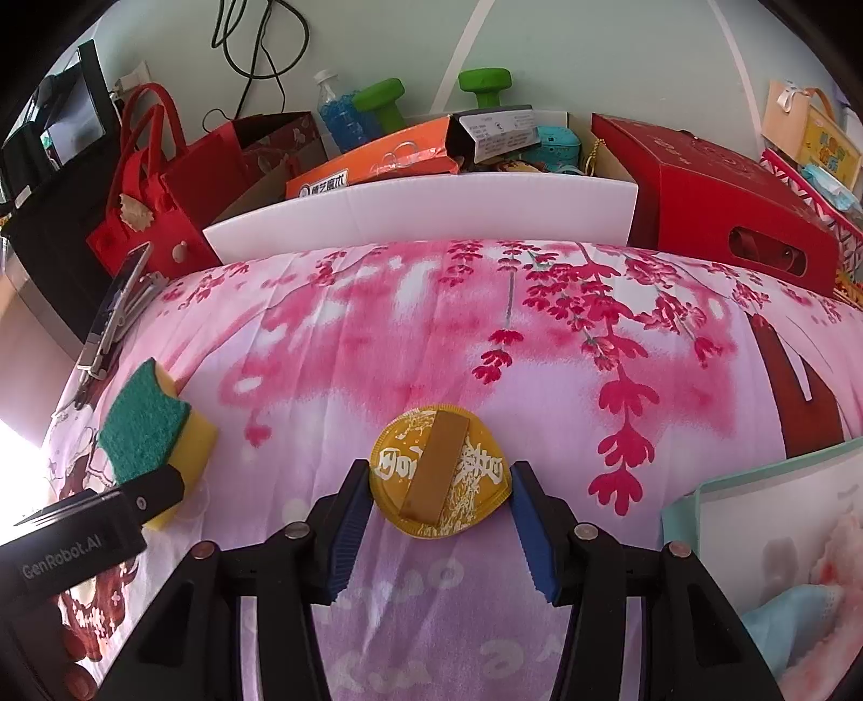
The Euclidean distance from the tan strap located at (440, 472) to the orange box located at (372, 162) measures 244 millimetres.
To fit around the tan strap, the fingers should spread 13 millimetres.
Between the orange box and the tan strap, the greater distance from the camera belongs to the orange box.
